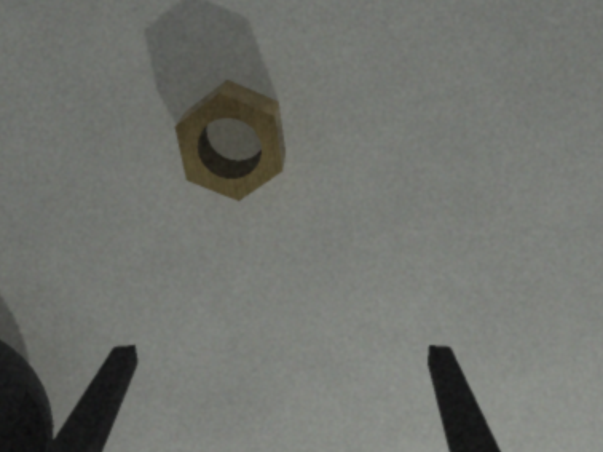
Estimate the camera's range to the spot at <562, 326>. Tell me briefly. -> I'd say 29.2 cm.
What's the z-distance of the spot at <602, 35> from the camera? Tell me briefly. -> That's 23.0 cm.
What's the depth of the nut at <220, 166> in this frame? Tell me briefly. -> Approximately 24.9 cm.
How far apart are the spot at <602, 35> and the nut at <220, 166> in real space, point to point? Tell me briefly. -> Estimated: 15.6 cm.
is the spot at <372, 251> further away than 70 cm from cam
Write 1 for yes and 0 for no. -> 0
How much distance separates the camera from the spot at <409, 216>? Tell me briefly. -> Close to 26.8 cm.
